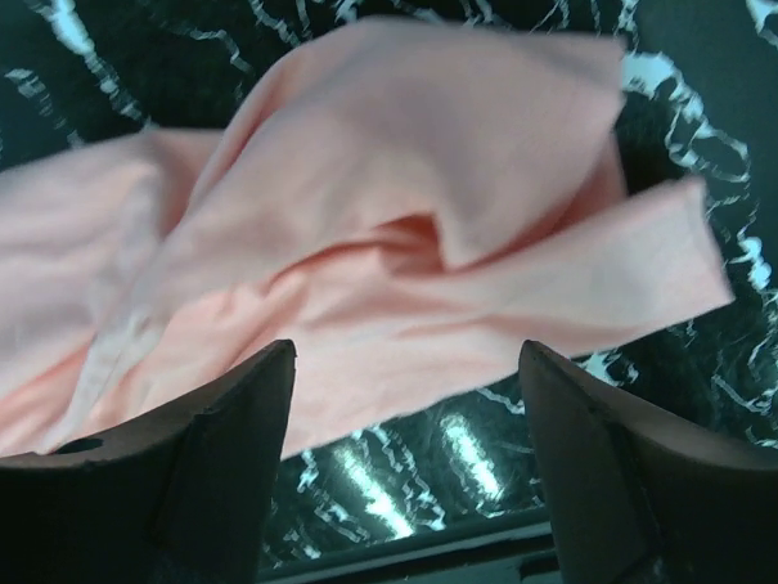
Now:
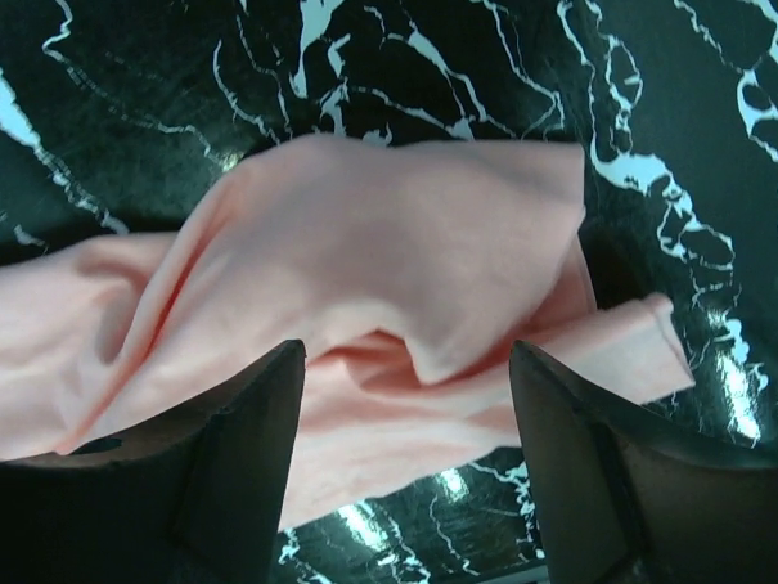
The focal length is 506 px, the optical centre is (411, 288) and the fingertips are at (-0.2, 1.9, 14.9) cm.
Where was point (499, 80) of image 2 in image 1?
out of view
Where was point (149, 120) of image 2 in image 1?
[186, 26]
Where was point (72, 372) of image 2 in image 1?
[107, 265]
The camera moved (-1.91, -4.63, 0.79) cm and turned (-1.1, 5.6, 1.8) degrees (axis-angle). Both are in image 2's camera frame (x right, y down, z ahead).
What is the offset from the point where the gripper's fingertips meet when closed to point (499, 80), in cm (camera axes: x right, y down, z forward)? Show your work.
Same point in image 1: out of view, so can't triangulate
Depth ≈ 18.1 cm
Right of the camera = (x - centre x) · depth / focal length = (499 - 411) · 18.1 / 506 = 3.1 cm
Down from the camera = (y - centre y) · depth / focal length = (80 - 288) · 18.1 / 506 = -7.4 cm
Offset = (right, down, depth) - fingertips = (3.1, -7.4, 18.1) - (-0.2, 1.9, 14.9) = (3.3, -9.3, 3.2) cm
Between the fingers? no
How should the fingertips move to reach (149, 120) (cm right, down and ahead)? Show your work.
Same point in image 1: (186, 26)
Lens distortion: small
Corrected for the turn = (186, 26) rotated by (1.1, -5.6, -1.8) degrees = (112, 8)
Disparity in y = 8 - 120 = -112 px
Pixels from centre = 8 - 288 = -280 px
Depth = (focal length · move down - pixels from centre · move ahead) / disparity = (506 · (-4.63) - (-280) · 0.79) / (-112) = (-2342.78 - (-221.2)) / (-112) = -2121.58 / (-112) = 18.9 cm
Right of the camera ≈ -9.9 cm
Down from the camera ≈ -6.4 cm
Offset = (right, down, depth) - fingertips = (-9.9, -6.4, 18.9) - (-0.2, 1.9, 14.9) = (-9.7, -8.3, 4.0) cm
Between the fingers? no
